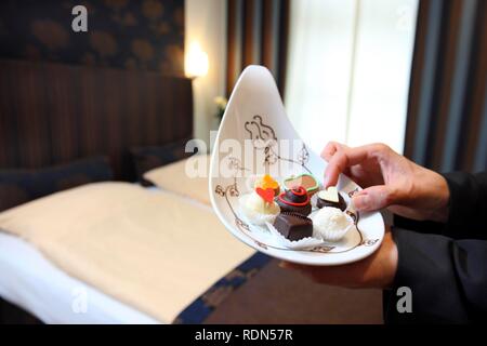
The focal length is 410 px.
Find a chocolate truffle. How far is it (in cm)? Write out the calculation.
Location: (293, 226)
Edge pixels: (274, 221), (312, 230)
Size in pixels = √((312 - 274)² + (230 - 221)²) = 39 px
Real size ≈ 3.7 cm
Distance = focal length · real size / size in pixels = 410 · 3.7 / 39 = 38.9 cm
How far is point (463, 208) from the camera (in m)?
0.44
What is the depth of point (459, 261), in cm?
36.7
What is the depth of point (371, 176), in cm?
51.0
